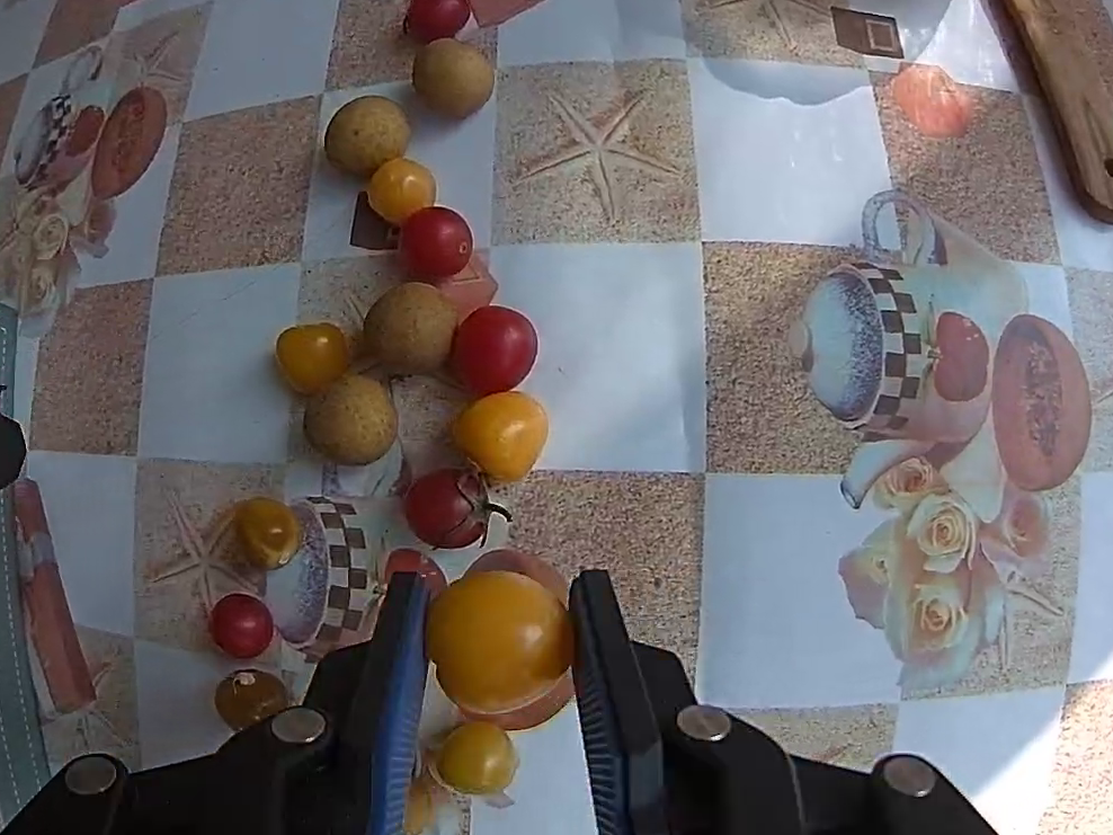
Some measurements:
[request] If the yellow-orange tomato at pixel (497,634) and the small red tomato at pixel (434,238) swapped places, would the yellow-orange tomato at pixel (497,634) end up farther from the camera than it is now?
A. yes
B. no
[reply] A. yes
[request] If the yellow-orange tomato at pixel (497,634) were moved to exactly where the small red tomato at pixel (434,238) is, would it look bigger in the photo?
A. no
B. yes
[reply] A. no
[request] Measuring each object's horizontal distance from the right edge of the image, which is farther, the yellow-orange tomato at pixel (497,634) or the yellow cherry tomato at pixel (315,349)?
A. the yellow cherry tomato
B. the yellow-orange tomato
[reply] A. the yellow cherry tomato
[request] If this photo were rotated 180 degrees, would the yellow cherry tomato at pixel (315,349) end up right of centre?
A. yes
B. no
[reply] A. yes
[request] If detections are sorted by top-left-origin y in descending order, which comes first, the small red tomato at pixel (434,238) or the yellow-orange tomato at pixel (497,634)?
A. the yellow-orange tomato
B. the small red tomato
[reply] A. the yellow-orange tomato
